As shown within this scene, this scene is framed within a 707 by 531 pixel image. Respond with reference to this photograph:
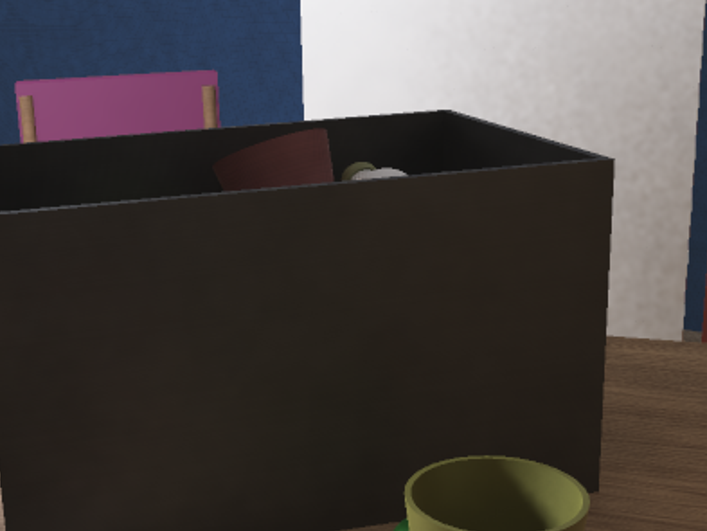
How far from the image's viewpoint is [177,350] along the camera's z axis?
0.646 m

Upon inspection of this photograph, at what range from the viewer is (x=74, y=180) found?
0.854 meters

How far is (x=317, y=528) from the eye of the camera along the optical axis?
70.3 cm

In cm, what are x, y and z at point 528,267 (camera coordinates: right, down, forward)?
(10.5, 0.1, 70.2)

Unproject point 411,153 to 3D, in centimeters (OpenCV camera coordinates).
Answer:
(4.6, -9.0, 93.3)

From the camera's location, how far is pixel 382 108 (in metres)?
1.987

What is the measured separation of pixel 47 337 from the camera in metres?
0.621

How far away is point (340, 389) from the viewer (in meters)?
0.684

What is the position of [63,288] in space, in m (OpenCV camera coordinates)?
(-0.161, 0.013, 0.617)

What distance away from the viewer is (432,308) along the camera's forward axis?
0.689 m

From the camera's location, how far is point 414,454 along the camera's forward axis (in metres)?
0.711

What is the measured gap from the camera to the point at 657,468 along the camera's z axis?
2.604 ft
